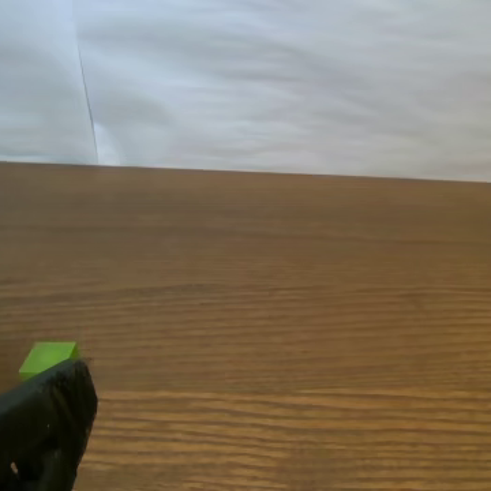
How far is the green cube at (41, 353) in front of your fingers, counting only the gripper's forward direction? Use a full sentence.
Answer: In the pointing direction, the distance still to close between the jaws and the green cube at (41, 353) is 12.3 centimeters.
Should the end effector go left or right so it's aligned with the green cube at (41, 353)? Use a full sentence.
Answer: To line up with the green cube at (41, 353), the gripper must shift left.
